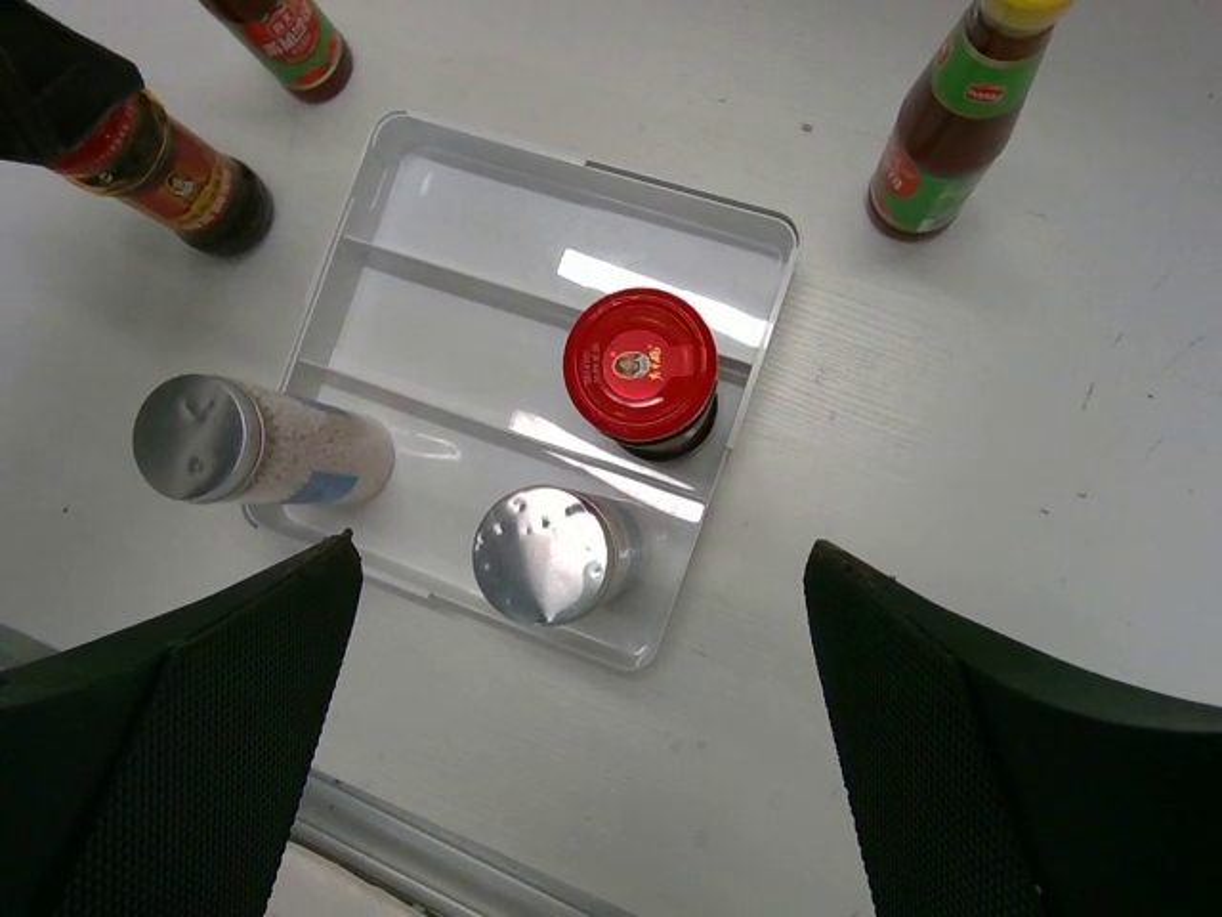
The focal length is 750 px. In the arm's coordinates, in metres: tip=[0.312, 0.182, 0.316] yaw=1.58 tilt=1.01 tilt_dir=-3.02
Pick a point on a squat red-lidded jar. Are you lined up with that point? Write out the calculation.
Squat red-lidded jar: at (642, 348)
Where the gripper would land if lowered straight down: (686, 557)
Gap right in the image ~ -0.008 m
Gap up in the image ~ 0.087 m
Image right, in the arm's axes = (cos(yaw), sin(yaw)) = (cos(1.58), sin(1.58)) = (-0.009, 1.000)
Image up, in the arm's axes = (-sin(yaw), cos(yaw)) = (-1.000, -0.009)
Move = gap right * image right + gap up * image up = -0.008 * (-0.009, 1.000) + 0.087 * (-1.000, -0.009) = (-0.087, -0.009) m
Goal = tip + move = (0.312, 0.182) + (-0.087, -0.009) = (0.225, 0.173) m
Length of the move = sqrt((-0.087)**2 + (-0.009)**2) = 0.087 m
Lined up (within 0.02 m)? 0.087 >= 0.02, so no
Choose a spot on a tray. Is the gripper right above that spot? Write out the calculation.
Tray: at (472, 247)
Where the gripper would land if lowered straight down: (686, 557)
Gap right in the image ~ -0.134 m
Gap up in the image ~ 0.195 m
Image right, in the arm's axes = (cos(yaw), sin(yaw)) = (cos(1.58), sin(1.58)) = (-0.009, 1.000)
Image up, in the arm's axes = (-sin(yaw), cos(yaw)) = (-1.000, -0.009)
Move = gap right * image right + gap up * image up = -0.134 * (-0.009, 1.000) + 0.195 * (-1.000, -0.009) = (-0.194, -0.136) m
Goal = tip + move = (0.312, 0.182) + (-0.194, -0.136) = (0.118, 0.046) m
Length of the move = sqrt((-0.194)**2 + (-0.136)**2) = 0.237 m
Lined up (within 0.02 m)? 0.237 >= 0.02, so no
